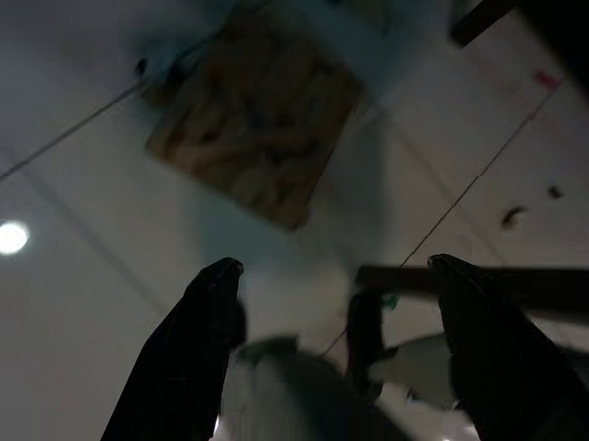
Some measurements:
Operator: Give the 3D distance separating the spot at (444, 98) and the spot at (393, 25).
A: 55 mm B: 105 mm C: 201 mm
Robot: C
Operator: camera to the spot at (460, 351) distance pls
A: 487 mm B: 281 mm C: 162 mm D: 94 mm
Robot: D
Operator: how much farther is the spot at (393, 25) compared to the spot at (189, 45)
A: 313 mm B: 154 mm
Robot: B
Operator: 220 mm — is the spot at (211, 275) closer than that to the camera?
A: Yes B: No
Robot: A
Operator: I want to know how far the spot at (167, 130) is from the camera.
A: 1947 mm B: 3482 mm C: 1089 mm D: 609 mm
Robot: D
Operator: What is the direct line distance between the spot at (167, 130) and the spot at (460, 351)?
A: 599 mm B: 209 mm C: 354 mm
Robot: A
